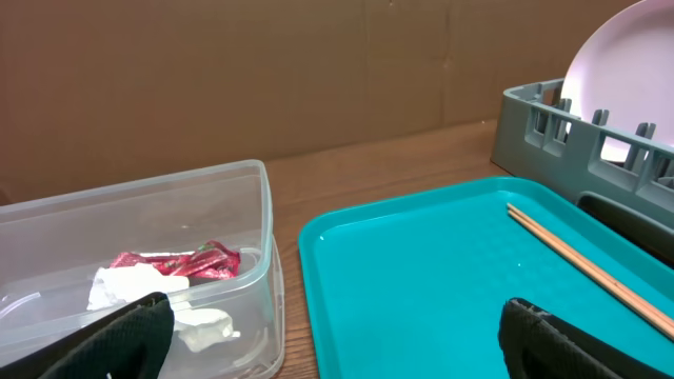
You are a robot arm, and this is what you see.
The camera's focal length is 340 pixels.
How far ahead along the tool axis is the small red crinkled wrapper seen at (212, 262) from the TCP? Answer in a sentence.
In the gripper's forward direction, the gap from the tips to the small red crinkled wrapper measures 19.4 centimeters.
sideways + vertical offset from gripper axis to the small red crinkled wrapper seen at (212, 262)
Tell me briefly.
Move 12.1 centimeters left and 13.5 centimeters down.
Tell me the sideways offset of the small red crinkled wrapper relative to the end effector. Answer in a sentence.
To be in line with the small red crinkled wrapper, the fingertips should slide 12.1 centimeters left.
